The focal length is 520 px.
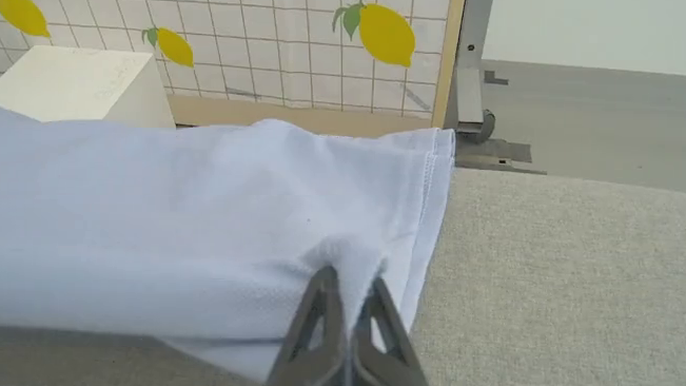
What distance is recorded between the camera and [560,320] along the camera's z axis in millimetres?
248

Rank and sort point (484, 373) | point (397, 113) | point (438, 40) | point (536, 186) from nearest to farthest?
point (484, 373), point (536, 186), point (438, 40), point (397, 113)

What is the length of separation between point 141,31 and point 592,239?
2.476 feet

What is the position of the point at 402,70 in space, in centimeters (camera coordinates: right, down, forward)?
(9.0, -18.2, 79.5)

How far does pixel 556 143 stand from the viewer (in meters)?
0.93

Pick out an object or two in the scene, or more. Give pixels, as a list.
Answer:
- garment (23, 206)

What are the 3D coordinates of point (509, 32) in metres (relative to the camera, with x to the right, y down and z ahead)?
(0.286, -0.273, 0.918)

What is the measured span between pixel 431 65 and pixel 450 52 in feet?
0.11

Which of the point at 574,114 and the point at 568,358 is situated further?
the point at 574,114

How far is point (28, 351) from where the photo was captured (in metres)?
0.23

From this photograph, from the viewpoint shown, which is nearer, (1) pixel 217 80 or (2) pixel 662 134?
(1) pixel 217 80

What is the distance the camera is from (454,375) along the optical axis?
0.22 m

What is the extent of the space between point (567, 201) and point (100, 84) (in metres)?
0.71

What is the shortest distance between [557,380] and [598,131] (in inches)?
33.32

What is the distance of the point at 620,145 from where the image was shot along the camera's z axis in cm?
93.1

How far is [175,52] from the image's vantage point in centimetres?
84.2

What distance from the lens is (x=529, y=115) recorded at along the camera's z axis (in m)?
0.98

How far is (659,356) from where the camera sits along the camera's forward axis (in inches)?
9.23
